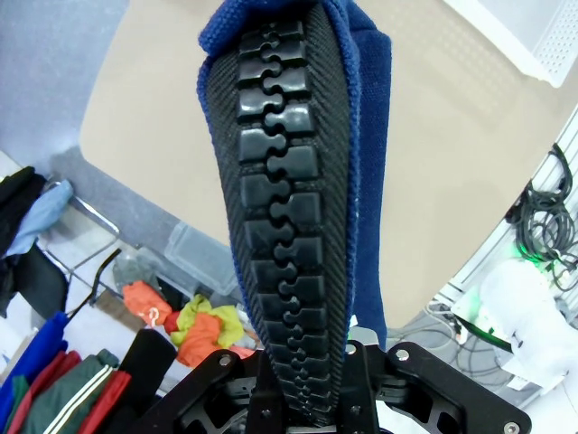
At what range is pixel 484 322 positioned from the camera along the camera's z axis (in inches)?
24.02

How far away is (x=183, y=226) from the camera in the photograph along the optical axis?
5.007ft

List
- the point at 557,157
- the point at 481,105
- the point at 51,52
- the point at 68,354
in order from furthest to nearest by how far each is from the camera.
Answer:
the point at 51,52 > the point at 68,354 > the point at 557,157 > the point at 481,105

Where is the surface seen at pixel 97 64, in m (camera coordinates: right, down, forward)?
(-0.885, -0.723, 1.200)

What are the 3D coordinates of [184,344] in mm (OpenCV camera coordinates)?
(-519, 604, 1487)

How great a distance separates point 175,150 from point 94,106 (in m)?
0.148

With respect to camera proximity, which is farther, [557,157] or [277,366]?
[557,157]

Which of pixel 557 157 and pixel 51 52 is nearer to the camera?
pixel 557 157

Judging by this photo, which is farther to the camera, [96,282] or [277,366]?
[96,282]

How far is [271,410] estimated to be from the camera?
7.9cm

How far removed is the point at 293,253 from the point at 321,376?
34mm

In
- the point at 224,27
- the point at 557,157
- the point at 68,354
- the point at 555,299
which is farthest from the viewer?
the point at 68,354

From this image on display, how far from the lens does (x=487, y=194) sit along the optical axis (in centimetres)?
39.9

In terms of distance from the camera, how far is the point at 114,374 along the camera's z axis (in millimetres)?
1035

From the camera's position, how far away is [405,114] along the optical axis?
36.8 cm

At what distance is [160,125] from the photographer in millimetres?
400

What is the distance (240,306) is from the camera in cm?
162.8

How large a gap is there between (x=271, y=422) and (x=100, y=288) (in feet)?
6.090

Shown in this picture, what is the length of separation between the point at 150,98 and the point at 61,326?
1240mm

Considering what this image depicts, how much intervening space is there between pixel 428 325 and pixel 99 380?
1.541 m

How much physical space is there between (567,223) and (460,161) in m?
0.380

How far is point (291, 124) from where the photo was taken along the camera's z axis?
5.5 centimetres

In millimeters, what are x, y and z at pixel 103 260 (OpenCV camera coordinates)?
(-1070, 220, 1666)
